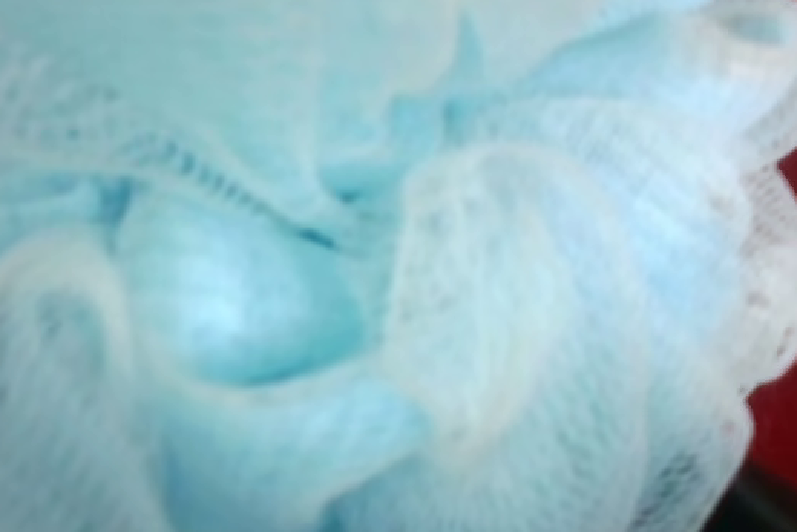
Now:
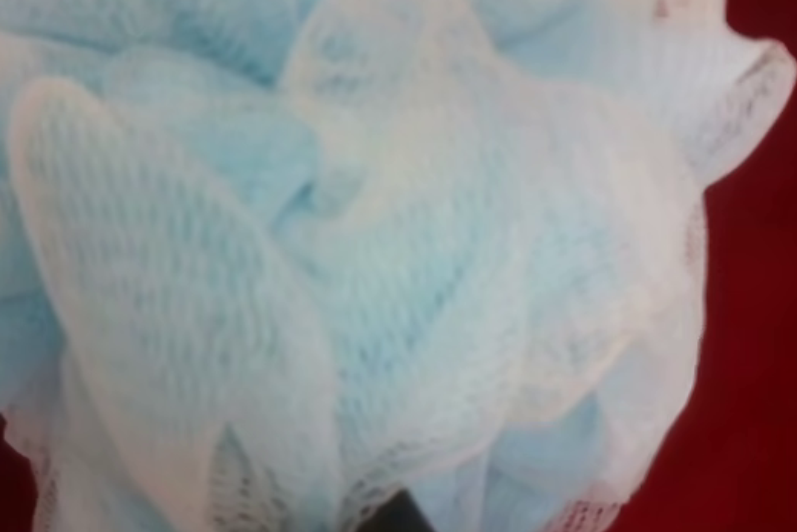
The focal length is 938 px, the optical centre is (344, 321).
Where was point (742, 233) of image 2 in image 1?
out of view
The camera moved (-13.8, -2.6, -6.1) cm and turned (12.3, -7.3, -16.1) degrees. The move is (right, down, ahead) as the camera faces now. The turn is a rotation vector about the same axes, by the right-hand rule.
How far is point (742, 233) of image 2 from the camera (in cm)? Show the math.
In image 1: out of view, so can't triangulate
Depth by eye ~ 26.5 cm
